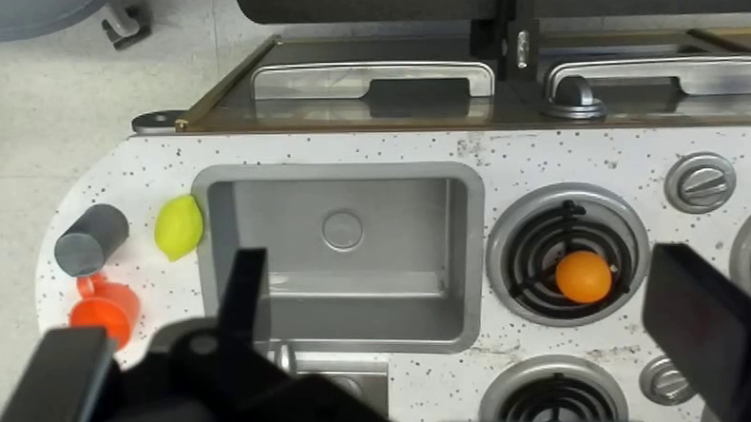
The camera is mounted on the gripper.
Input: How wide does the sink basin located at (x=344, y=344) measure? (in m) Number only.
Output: 0.253
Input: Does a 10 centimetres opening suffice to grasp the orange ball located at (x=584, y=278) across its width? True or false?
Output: true
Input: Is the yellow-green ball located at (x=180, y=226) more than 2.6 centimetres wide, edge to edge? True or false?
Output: true
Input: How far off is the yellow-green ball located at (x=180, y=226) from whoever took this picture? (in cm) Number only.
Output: 58.0
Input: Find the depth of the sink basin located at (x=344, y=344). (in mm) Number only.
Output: 650
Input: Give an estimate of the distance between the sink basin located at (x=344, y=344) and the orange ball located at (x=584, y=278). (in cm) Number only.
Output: 22.2
